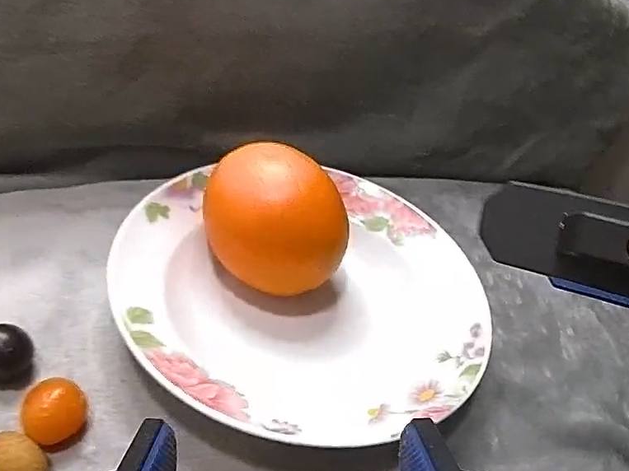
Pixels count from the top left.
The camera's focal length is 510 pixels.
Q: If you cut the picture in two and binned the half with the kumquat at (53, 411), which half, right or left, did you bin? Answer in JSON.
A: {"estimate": "left"}
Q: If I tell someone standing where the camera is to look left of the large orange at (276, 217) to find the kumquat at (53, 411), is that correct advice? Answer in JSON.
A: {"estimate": "yes"}
